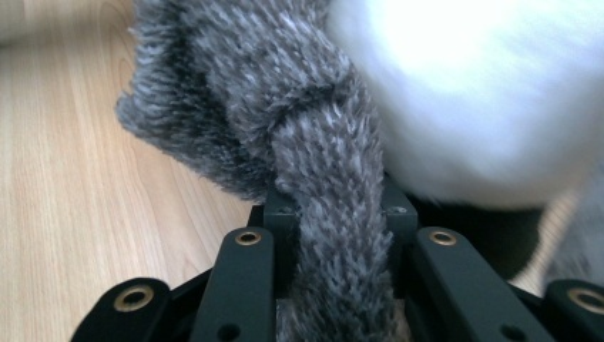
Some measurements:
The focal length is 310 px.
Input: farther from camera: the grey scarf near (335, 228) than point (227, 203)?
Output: no
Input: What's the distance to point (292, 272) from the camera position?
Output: 8.1 cm from the camera.
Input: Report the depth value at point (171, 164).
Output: About 20.5 cm from the camera.
